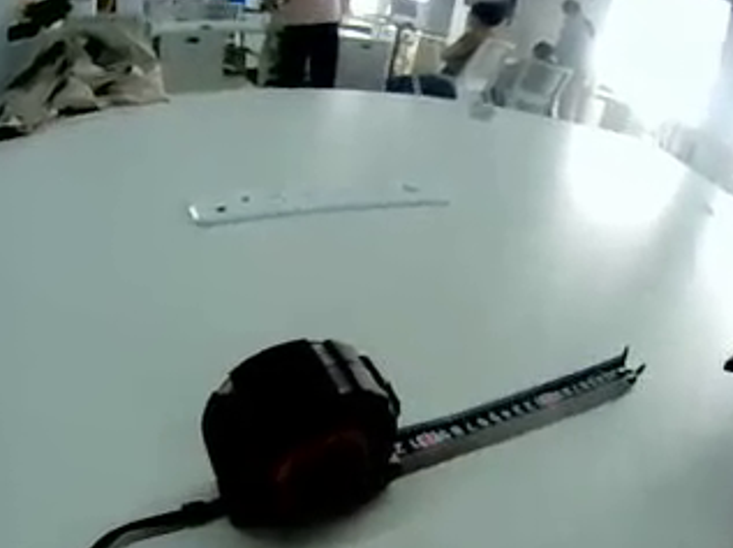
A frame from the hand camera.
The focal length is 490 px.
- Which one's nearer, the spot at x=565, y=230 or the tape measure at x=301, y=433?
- The tape measure at x=301, y=433 sits closer.
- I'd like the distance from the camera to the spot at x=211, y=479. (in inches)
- Around 8.9 inches.
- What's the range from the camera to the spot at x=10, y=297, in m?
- The camera is 0.319 meters from the spot at x=10, y=297.
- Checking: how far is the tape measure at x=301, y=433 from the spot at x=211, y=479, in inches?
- The distance is about 3.4 inches.
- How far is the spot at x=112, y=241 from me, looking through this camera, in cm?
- 40.2 centimeters from the camera.
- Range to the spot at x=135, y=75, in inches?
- Estimated at 33.6 inches.
